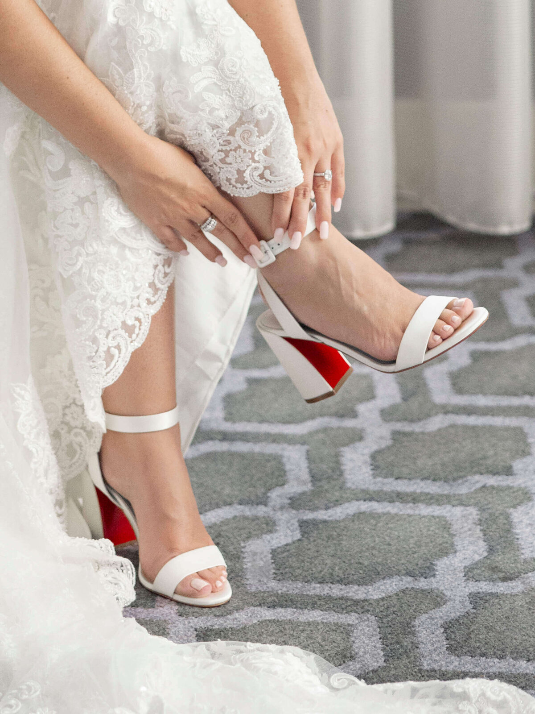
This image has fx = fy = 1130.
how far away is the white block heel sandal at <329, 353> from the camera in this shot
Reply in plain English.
From where the picture was taken, the white block heel sandal at <329, 353> is about 115.1 cm away.
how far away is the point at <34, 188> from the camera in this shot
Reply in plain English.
From where the picture was taken, the point at <34, 188> is about 105.9 cm away.
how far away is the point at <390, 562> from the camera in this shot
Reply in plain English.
From where the picture was taken, the point at <390, 562> is about 109.0 cm away.
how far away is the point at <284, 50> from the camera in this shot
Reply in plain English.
From where the picture was taken, the point at <284, 50> is about 109.1 cm away.
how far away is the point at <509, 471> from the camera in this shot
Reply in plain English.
From where the picture was taken, the point at <509, 471> is about 122.0 cm away.
